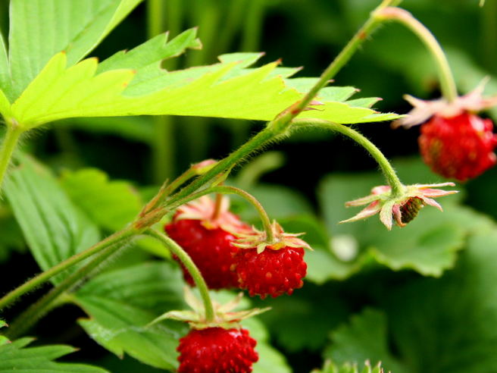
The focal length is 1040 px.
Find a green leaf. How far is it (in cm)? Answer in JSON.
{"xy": [170, 94], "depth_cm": 12.8}
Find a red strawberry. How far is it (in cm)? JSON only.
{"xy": [208, 240], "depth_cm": 15.3}
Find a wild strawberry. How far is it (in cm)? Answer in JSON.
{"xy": [455, 132], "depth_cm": 14.7}
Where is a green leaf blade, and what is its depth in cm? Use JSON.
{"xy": [48, 215], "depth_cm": 16.9}
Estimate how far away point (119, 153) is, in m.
0.260
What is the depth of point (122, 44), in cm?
26.4
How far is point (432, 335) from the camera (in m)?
0.213
